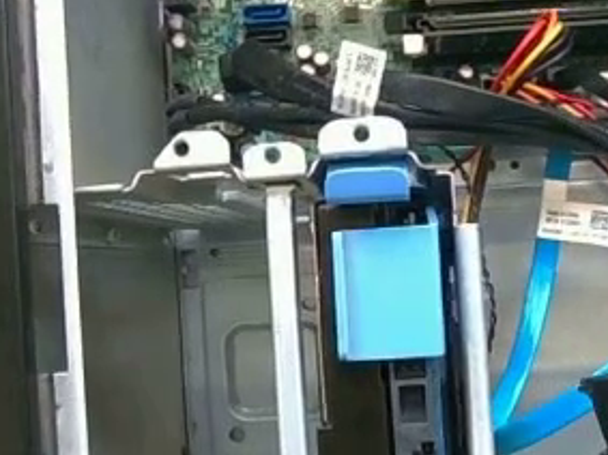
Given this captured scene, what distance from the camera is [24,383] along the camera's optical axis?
0.159 m

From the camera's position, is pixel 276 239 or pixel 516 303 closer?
pixel 276 239

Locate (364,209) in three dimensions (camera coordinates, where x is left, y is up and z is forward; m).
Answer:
(-0.012, 0.004, 0.171)

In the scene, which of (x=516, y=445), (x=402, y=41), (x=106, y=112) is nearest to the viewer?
(x=516, y=445)

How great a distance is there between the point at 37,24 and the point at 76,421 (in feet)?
0.248

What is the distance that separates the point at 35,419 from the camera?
0.528 feet

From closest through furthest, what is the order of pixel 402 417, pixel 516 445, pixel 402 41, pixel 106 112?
pixel 402 417
pixel 516 445
pixel 106 112
pixel 402 41

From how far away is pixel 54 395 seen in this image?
0.539 ft

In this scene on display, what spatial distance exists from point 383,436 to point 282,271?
0.039 meters

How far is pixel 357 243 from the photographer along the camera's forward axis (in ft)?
0.552

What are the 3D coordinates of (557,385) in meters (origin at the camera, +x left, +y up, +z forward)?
(-0.096, -0.060, 0.314)

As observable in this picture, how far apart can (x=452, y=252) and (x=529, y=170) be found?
14.7 cm

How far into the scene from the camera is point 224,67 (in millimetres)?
279

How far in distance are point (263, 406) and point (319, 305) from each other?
160 mm

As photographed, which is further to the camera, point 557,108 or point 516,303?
point 516,303

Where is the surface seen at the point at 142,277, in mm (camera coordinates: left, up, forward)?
(52, -17, 287)

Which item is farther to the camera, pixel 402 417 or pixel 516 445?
pixel 516 445

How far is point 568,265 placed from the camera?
0.315m

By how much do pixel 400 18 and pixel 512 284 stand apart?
0.348ft

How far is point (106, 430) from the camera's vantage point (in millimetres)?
237

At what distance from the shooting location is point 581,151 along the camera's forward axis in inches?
9.69

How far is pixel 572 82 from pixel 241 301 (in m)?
0.144

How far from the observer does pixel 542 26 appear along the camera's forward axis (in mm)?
241
